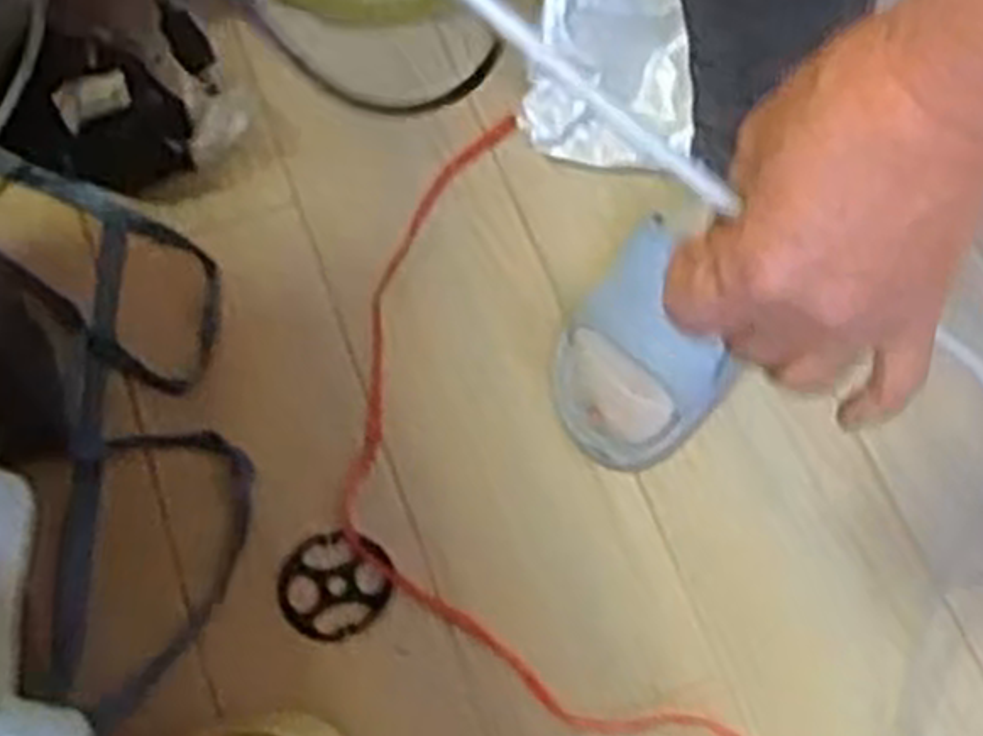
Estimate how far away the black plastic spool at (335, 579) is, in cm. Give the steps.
Opposite edges: (275, 586), (395, 586)
Physical size ≈ 6.6 cm
Size in the image = 395 - 275 = 120 px
Focal length ≈ 1360 px
Depth = focal length · physical size / size in the image = 1360 · 6.6 / 120 = 74.8 cm
